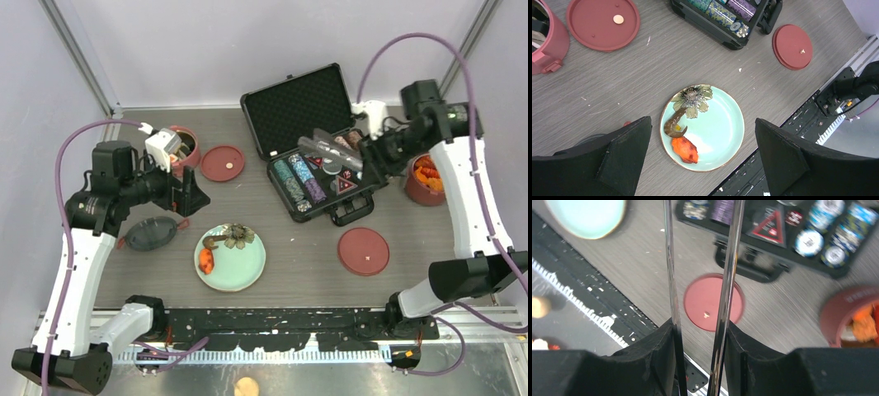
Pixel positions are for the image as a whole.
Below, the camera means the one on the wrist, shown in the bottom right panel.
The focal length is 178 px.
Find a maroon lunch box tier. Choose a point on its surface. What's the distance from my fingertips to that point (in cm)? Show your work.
Where the fingertips would meet: at (699, 321), depth ≈ 14.9 cm
Maroon lunch box tier: at (845, 318), depth ≈ 29.3 cm
Ahead = object depth − fingertip depth = 29.3 − 14.9 = 14.4 cm
Right of the fingertips ≈ 24.1 cm
Down from the fingertips ≈ 1.3 cm
Straight-line distance = √(ahead² + right² + down²) = √(14.4² + 24.1² + 1.3²) = 28.1 cm
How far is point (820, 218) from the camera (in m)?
0.29
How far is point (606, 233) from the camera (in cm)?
38.2
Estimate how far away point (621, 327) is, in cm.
48.0
